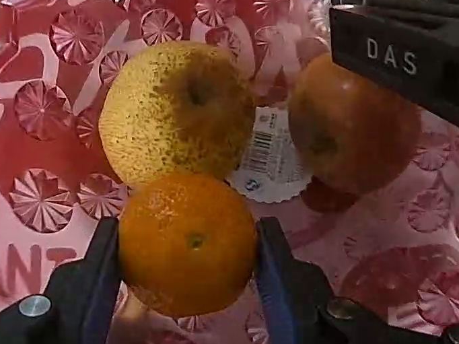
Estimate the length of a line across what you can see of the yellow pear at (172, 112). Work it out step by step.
True size ≈ 6.5 cm
Edge pixels: (99, 119), (255, 105)
Size in the image = √((255 − 99)² + (119 − 105)²) = 157 px
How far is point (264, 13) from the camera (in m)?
0.237
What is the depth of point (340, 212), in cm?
20.0
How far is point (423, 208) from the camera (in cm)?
19.2
